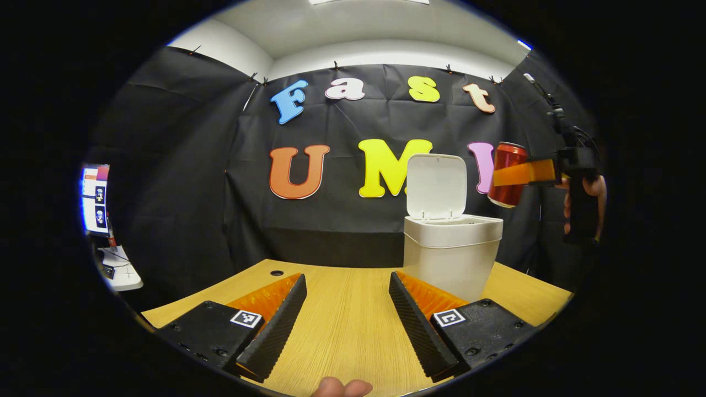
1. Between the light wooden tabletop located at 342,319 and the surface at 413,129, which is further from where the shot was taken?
surface at 413,129
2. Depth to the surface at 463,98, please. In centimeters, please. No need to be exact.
67
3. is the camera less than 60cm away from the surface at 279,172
no
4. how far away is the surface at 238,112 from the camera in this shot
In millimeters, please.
730
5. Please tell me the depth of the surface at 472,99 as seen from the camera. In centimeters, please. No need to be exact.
66
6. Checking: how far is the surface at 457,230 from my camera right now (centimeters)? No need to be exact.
25
